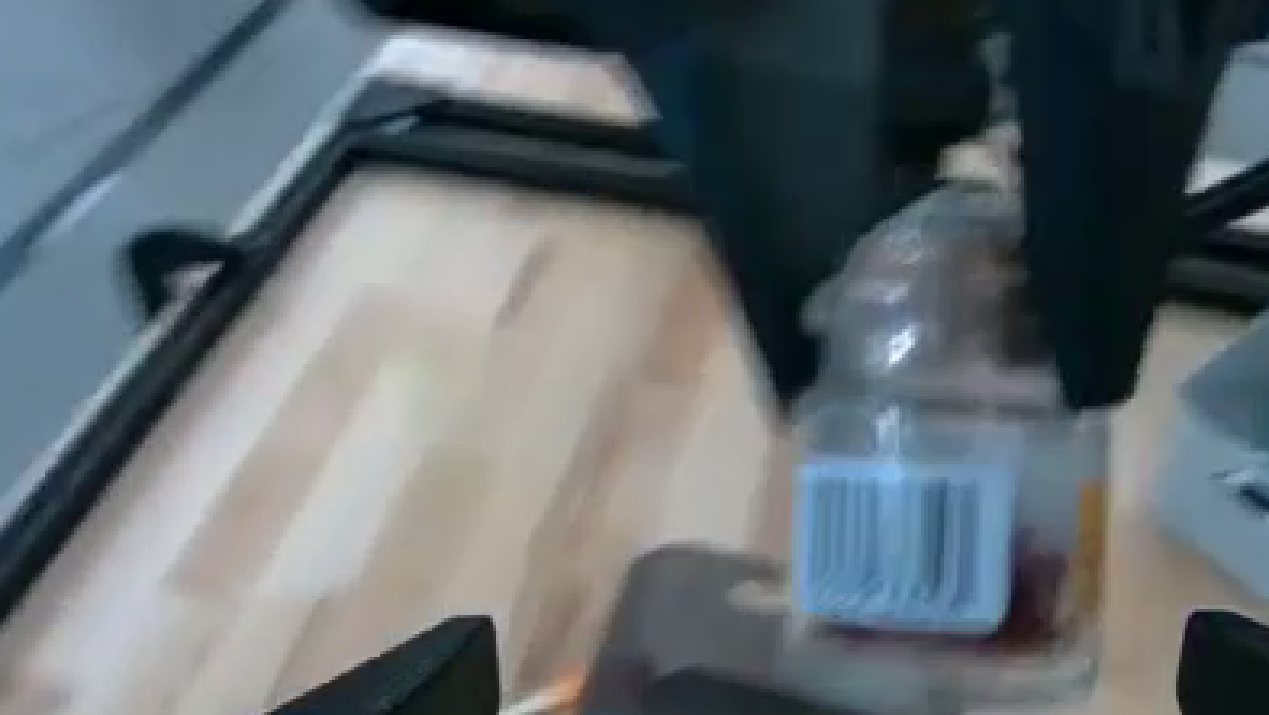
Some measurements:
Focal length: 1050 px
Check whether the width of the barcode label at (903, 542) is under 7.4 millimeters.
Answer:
No.
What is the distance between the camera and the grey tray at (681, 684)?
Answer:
467 millimeters.
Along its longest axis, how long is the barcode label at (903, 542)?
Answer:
25 millimeters.
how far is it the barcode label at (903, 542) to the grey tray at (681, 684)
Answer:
366 millimeters.
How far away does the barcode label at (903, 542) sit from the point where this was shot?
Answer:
114 millimeters.
